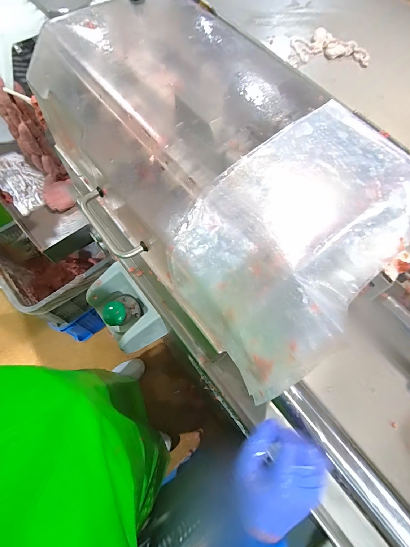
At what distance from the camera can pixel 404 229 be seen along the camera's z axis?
298mm

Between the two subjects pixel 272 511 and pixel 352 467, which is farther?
pixel 352 467

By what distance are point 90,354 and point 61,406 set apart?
1.119 m

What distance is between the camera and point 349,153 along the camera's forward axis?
0.305 m

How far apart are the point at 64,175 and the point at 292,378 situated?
92.8cm

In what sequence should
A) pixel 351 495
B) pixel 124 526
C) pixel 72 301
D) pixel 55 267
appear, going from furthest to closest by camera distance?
1. pixel 55 267
2. pixel 72 301
3. pixel 351 495
4. pixel 124 526

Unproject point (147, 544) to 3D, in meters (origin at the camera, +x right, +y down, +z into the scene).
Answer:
(-0.136, 0.641, 0.664)

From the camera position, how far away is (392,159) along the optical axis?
310mm

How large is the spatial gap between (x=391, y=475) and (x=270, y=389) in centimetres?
32.9

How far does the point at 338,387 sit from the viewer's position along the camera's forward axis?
48.0 centimetres

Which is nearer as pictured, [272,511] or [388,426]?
[272,511]

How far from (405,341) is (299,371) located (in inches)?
15.38

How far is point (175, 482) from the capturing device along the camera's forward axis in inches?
43.99

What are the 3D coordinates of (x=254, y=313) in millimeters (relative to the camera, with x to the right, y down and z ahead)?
(48, 39, 274)

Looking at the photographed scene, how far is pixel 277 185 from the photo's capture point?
282 mm

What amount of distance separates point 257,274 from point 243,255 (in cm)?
2.3

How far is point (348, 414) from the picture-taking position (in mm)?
462

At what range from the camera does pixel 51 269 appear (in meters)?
1.143

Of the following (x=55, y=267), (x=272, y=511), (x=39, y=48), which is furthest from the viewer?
(x=55, y=267)

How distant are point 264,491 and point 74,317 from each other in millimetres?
1010

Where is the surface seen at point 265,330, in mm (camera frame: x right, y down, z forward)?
(58, 55, 270)

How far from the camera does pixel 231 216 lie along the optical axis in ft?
0.893

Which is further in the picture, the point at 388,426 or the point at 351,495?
the point at 388,426
